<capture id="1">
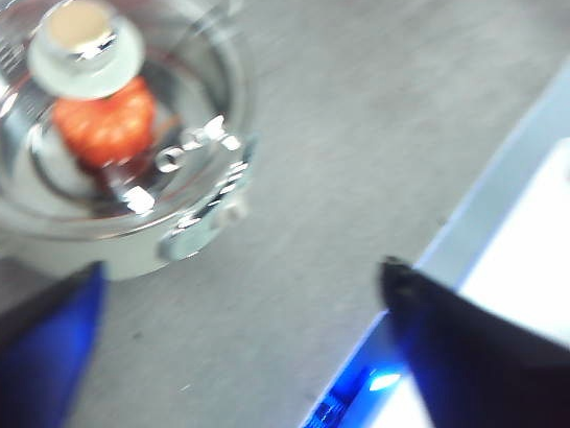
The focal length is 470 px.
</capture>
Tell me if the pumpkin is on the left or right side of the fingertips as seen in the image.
left
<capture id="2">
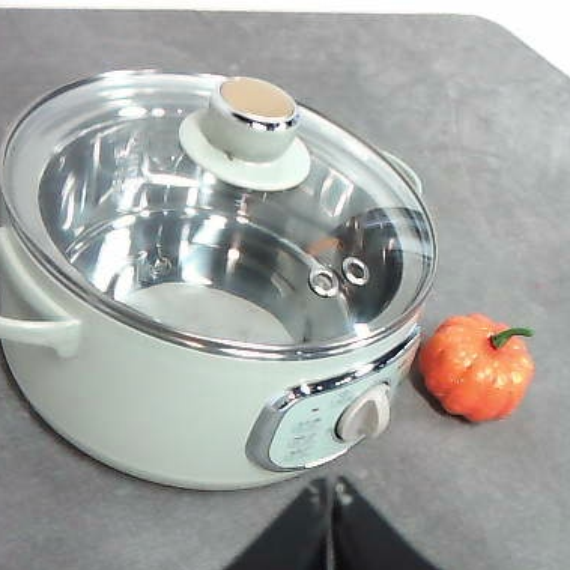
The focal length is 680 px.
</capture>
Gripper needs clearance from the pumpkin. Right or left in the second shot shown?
left
